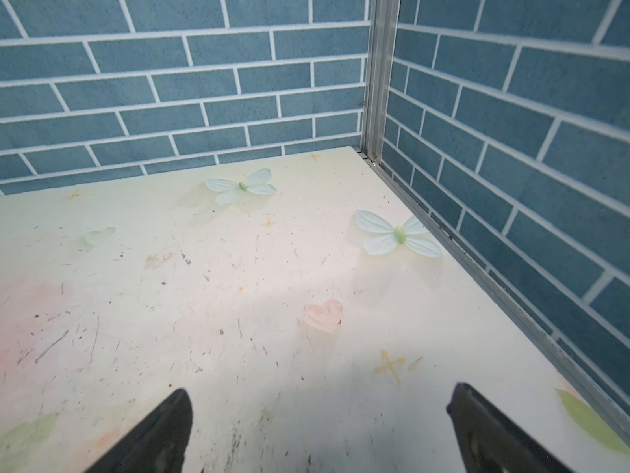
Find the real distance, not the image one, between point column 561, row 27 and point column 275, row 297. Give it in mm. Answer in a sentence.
From point column 561, row 27 to point column 275, row 297 it is 312 millimeters.
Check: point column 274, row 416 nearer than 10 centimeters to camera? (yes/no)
no
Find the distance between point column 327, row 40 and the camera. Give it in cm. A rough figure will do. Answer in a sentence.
The estimated depth of point column 327, row 40 from the camera is 45 centimeters.
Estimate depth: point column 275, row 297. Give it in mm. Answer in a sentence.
Relative to the camera, point column 275, row 297 sits at a depth of 253 millimeters.
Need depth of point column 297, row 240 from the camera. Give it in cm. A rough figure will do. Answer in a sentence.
Point column 297, row 240 is at a depth of 32 centimeters.
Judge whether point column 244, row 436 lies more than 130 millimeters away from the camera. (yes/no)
yes
